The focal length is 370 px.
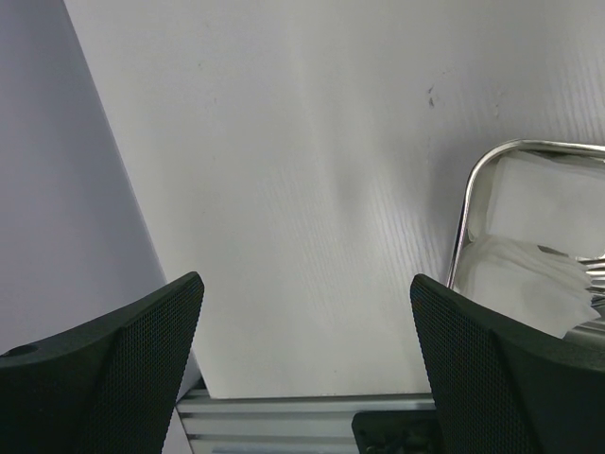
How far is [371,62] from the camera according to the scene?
264mm

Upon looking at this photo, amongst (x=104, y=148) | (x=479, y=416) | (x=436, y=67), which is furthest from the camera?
(x=104, y=148)

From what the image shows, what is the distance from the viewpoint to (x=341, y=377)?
1.127 feet

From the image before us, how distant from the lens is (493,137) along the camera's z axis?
0.25 metres

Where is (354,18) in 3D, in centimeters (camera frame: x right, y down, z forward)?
(3.3, -15.0, 25.9)

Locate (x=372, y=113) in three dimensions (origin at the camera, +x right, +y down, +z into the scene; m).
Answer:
(0.047, -0.086, 0.273)

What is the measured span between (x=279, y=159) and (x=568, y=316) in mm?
233

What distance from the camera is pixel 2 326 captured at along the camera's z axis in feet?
0.94

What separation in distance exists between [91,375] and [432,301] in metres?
0.10

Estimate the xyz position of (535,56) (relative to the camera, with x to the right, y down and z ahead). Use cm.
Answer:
(14.4, -11.0, 23.1)

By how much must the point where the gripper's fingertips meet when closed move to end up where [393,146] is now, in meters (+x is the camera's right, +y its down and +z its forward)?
(0.064, -0.083, 0.125)

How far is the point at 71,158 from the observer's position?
1.188 ft

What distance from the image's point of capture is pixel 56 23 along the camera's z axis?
1.154ft

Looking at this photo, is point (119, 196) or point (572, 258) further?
point (119, 196)

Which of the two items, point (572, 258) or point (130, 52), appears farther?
point (130, 52)

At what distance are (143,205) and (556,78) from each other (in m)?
0.36

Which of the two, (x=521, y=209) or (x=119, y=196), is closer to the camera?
(x=521, y=209)

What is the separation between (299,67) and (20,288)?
29.0 centimetres

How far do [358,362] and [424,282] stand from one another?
22.4cm

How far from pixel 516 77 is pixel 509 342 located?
0.726 feet

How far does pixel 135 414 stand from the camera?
0.09m

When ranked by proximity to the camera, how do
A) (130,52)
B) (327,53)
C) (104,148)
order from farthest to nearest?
(104,148)
(130,52)
(327,53)

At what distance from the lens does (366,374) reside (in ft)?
1.09

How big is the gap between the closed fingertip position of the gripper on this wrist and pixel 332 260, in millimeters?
168

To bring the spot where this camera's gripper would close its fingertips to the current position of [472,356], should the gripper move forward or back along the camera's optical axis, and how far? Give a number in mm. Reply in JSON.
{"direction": "back", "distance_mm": 55}

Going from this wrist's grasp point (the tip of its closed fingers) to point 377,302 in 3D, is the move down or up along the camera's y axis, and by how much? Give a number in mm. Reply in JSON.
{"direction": "down", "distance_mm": 41}

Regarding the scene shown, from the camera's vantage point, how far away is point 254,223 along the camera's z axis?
330mm
